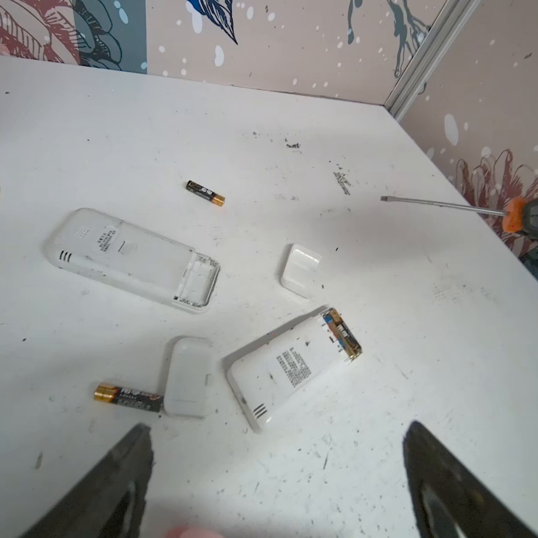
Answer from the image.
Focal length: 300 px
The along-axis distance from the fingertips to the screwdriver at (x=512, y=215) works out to 10.8 cm.
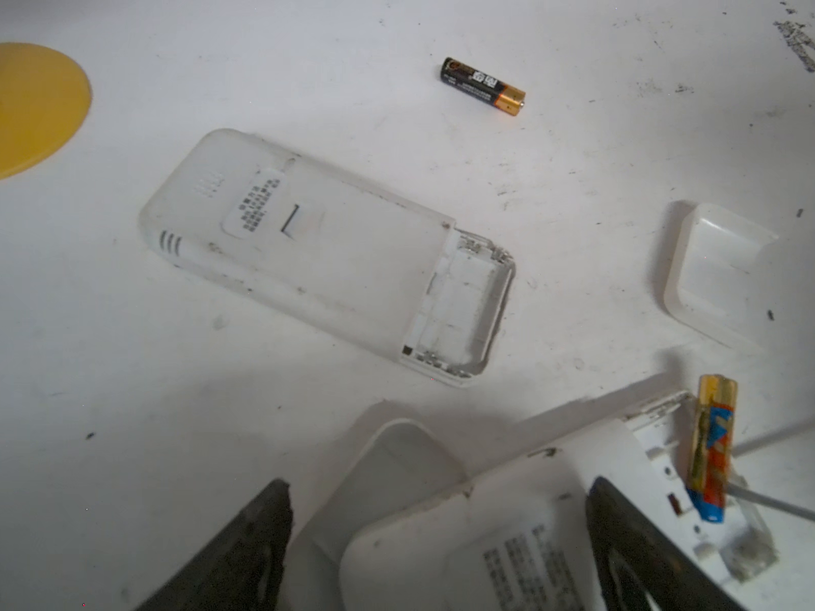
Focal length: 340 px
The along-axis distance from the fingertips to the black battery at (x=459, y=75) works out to 13.4 cm.
